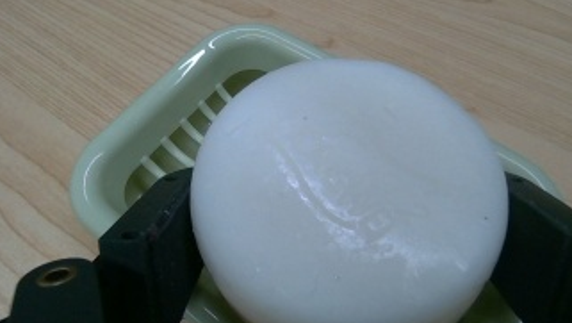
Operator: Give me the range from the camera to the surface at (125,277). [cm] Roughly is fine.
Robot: About 7 cm
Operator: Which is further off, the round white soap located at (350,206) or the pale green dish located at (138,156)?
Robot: The pale green dish
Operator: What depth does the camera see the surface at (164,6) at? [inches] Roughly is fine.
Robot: About 8 in
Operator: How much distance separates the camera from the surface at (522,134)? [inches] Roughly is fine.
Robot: About 6 in
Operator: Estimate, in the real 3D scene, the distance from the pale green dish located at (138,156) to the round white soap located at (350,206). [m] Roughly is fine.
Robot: About 0.08 m
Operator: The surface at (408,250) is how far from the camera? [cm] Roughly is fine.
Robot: About 6 cm
